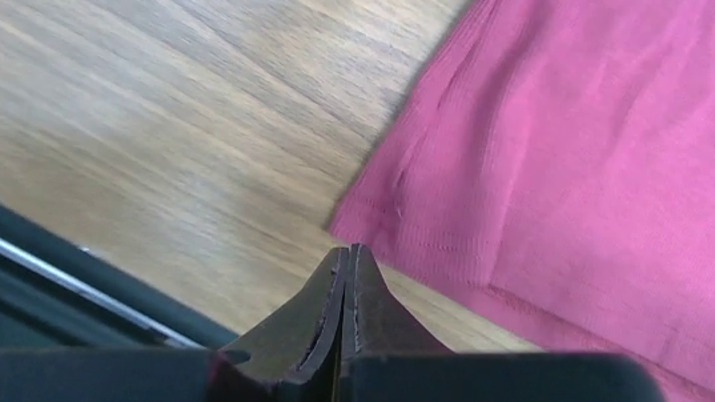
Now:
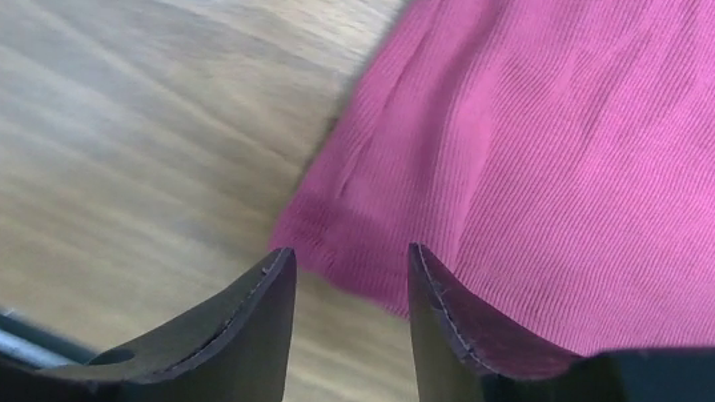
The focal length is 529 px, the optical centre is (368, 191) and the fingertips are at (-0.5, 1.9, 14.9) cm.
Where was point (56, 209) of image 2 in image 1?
[137, 158]
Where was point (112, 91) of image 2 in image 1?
[194, 53]
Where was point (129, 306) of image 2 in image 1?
[193, 250]
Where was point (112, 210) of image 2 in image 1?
[187, 162]
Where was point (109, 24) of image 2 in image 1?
out of view
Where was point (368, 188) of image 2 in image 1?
[422, 176]
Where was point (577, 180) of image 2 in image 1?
[606, 175]
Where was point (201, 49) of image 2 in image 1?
[275, 21]
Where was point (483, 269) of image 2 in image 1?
[521, 254]
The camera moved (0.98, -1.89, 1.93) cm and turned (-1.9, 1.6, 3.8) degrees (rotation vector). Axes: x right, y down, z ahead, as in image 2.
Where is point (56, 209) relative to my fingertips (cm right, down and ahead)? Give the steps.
Match in image 1: (137, 158)
Lens distortion: small
Without the rotation = (137, 158) rotated by (1.9, -1.6, -3.8) degrees = (116, 156)
Parallax in x = 116 - 56 = 60 px
Pixels from centre = 116 - 368 = -252 px
Depth = (focal length * move right - pixels from centre * move ahead) / parallax = (529 * 0.98 - (-252) * 1.93) / 60 = (518.42 - (-486.36)) / 60 = 1004.78 / 60 = 16.7 cm
Right of the camera ≈ -10.0 cm
Down from the camera ≈ 0.6 cm
Offset = (right, down, depth) - fingertips = (-10.0, 0.6, 16.7) - (-0.5, 1.9, 14.9) = (-9.5, -1.3, 1.8) cm
Would the fingertips close on that exact spot? no
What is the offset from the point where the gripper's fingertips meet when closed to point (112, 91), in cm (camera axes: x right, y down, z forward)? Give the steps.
Match in image 1: (194, 53)
Lens distortion: small
Without the rotation = (194, 53) rotated by (1.9, -1.6, -3.8) degrees = (166, 45)
Parallax in x = 166 - 112 = 54 px
Pixels from centre = 166 - 368 = -202 px
Depth = (focal length * move right - pixels from centre * move ahead) / parallax = (529 * 0.98 - (-202) * 1.93) / 54 = (518.42 - (-389.86)) / 54 = 908.28 / 54 = 16.8 cm
Right of the camera = (x - centre x) * depth / focal length = (112 - 368) * 16.8 / 529 = -8.1 cm
Down from the camera = (y - centre y) * depth / focal length = (91 - 191) * 16.8 / 529 = -3.2 cm
Offset = (right, down, depth) - fingertips = (-8.1, -3.2, 16.8) - (-0.5, 1.9, 14.9) = (-7.6, -5.1, 1.9) cm
Would the fingertips close on that exact spot? no
